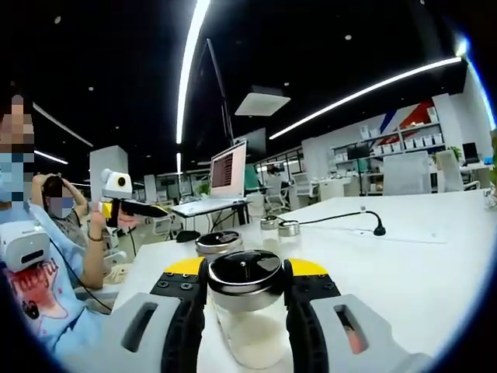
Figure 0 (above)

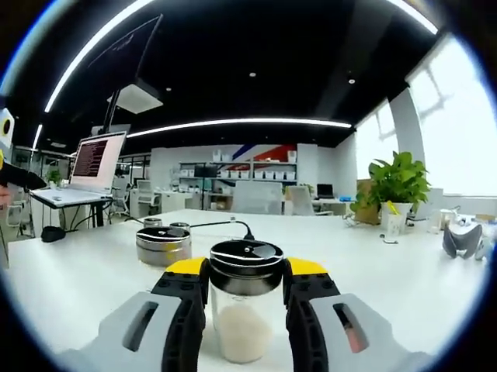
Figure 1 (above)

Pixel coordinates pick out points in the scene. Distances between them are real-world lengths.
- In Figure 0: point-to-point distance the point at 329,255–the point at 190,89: 2.99 metres.
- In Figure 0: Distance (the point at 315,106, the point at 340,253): 4.21 metres.
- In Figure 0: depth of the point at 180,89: 2.06 metres.
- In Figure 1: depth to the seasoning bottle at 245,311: 0.09 metres.
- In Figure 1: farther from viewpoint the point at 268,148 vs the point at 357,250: The point at 268,148.
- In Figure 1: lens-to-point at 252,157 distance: 5.28 metres.
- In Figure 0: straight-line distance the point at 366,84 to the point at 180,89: 3.61 metres.
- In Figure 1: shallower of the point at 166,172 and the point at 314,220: The point at 314,220.
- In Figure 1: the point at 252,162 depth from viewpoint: 5.22 metres.
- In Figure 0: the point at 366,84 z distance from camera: 2.26 metres.
